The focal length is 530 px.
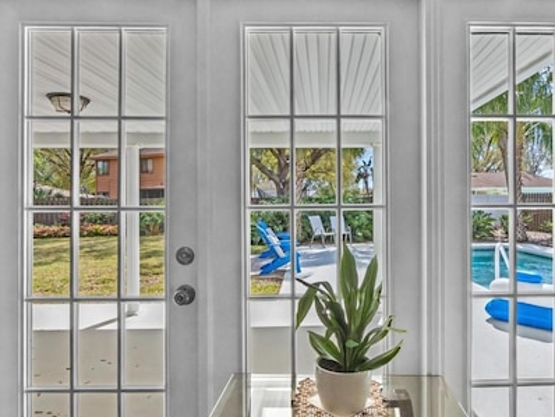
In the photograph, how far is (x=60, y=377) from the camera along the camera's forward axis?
1.95 meters

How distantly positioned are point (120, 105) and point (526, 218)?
4.96ft

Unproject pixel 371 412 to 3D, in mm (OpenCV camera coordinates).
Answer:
(260, 559, 1435)

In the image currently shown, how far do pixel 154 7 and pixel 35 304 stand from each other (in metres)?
1.14

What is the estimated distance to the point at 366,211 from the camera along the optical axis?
1890 millimetres

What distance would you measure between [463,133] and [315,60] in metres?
0.59

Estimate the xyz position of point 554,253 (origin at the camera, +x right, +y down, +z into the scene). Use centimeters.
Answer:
(101, 16, 186)

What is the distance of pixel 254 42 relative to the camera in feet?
6.27

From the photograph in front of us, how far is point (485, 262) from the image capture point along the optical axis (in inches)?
73.4

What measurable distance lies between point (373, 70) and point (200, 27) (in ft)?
2.06

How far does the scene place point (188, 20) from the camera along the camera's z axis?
192 centimetres

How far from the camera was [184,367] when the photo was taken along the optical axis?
1910 mm

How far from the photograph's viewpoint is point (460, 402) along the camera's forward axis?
1827 millimetres

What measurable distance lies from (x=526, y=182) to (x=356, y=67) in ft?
2.43

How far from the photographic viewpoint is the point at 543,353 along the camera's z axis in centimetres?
186

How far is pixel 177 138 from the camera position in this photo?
1.92 m

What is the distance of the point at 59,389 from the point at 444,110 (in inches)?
66.5

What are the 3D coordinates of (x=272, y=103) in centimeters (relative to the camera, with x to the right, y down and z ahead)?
(-1, -37, 190)
